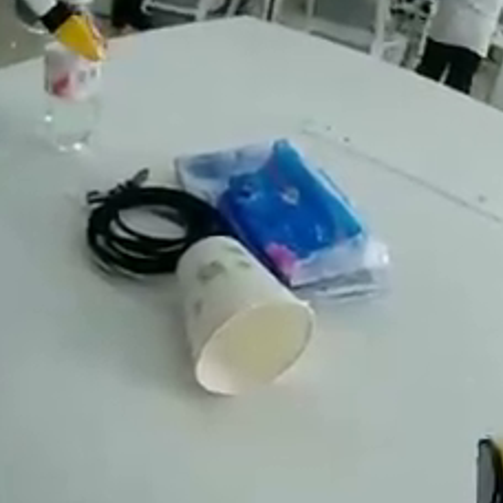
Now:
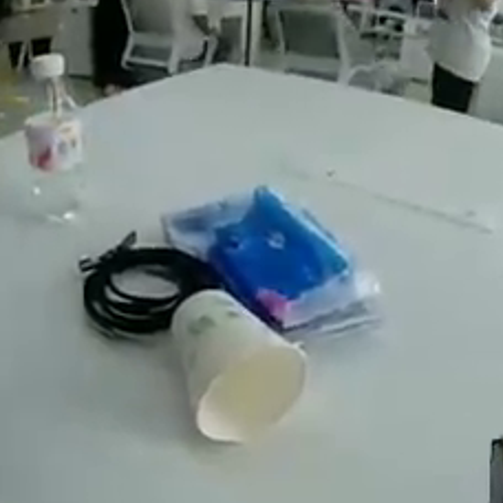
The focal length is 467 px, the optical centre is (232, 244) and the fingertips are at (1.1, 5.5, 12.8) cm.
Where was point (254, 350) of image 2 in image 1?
[263, 303]
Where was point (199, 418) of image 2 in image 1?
[199, 367]
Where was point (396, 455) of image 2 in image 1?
[389, 429]
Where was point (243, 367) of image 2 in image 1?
[250, 319]
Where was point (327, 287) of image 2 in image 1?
[337, 250]
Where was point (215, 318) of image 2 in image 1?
[225, 266]
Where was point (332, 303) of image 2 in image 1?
[339, 267]
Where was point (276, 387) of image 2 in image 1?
[281, 343]
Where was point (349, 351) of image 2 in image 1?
[352, 318]
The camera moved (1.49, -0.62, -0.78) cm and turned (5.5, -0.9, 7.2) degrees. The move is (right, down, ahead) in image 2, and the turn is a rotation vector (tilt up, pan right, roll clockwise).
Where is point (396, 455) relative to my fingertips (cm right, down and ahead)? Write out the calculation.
Same point in image 1: (389, 429)
Lens distortion: large, but it has little effect on this depth
With the camera's turn undone = (389, 429) rotated by (-5.5, 0.9, -7.2) degrees = (430, 461)
Disparity in x = 430 − 396 = 34 px
Pixels from centre = 430 − 232 = 198 px
Depth = (focal length × move right − pixels from centre × move ahead) ÷ disparity = (467 × 1.49 − 198 × (-0.78)) ÷ 34 = (695.83 − (-154.44)) ÷ 34 = 850.27 ÷ 34 = 25.0 cm
Right of the camera ≈ 9.9 cm
Down from the camera ≈ 12.8 cm
Offset = (right, down, depth) − fingertips = (9.9, 12.8, 25.0) − (1.1, 5.5, 12.8) = (8.8, 7.3, 12.2) cm
Between the fingers? no
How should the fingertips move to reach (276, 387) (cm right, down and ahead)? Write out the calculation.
Same point in image 1: (281, 343)
Lens distortion: small
With the camera's turn undone = (281, 343) rotated by (-5.5, 0.9, -7.2) degrees = (305, 383)
Disparity in x = 305 − 276 = 29 px
Pixels from centre = 305 − 232 = 73 px
Depth = (focal length × move right − pixels from centre × move ahead) ÷ disparity = (467 × 1.49 − 73 × (-0.78)) ÷ 29 = (695.83 − (-56.94)) ÷ 29 = 752.77 ÷ 29 = 26.0 cm
Right of the camera ≈ 2.6 cm
Down from the camera ≈ 8.2 cm
Offset = (right, down, depth) − fingertips = (2.6, 8.2, 26.0) − (1.1, 5.5, 12.8) = (1.5, 2.7, 13.2) cm
Between the fingers? no
